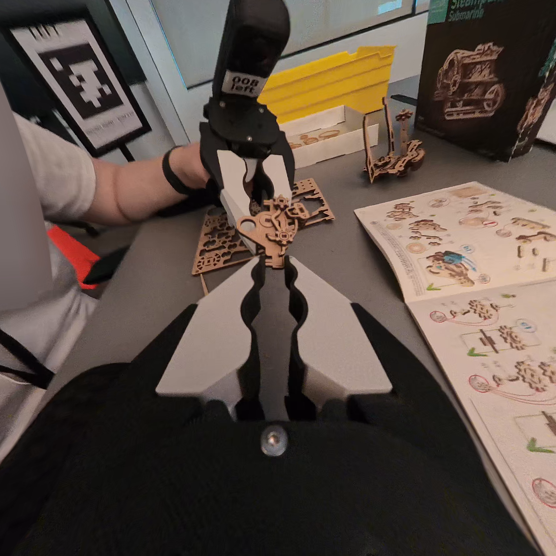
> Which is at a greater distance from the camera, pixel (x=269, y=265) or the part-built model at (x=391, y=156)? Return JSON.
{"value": "part-built model at (x=391, y=156)"}
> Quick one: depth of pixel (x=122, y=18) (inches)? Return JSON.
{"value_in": 77.4}
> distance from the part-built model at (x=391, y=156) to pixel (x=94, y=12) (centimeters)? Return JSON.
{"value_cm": 148.6}
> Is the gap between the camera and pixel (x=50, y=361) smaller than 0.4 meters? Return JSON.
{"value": true}
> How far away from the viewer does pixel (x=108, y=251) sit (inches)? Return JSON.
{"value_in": 76.0}
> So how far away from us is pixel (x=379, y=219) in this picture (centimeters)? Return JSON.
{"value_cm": 26.4}
